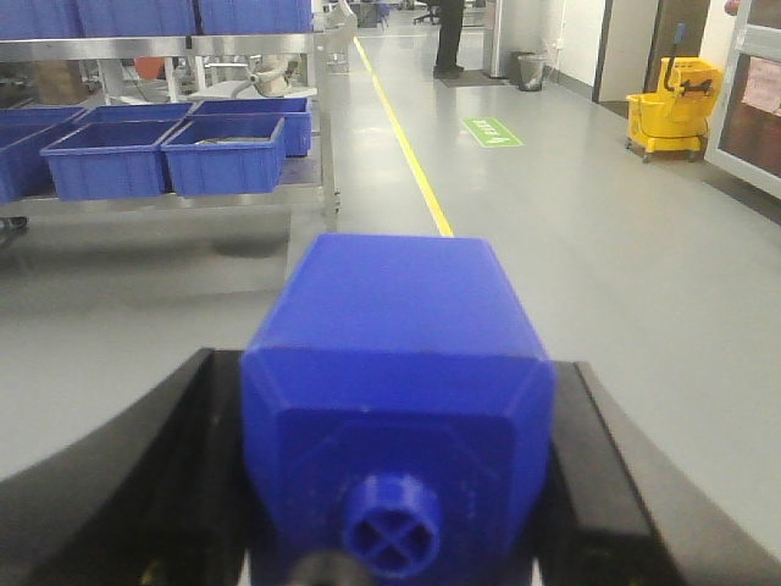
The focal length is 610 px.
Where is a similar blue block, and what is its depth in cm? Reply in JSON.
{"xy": [399, 399], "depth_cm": 7.5}
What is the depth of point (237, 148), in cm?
189.1
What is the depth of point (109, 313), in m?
2.116
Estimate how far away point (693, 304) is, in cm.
206.4
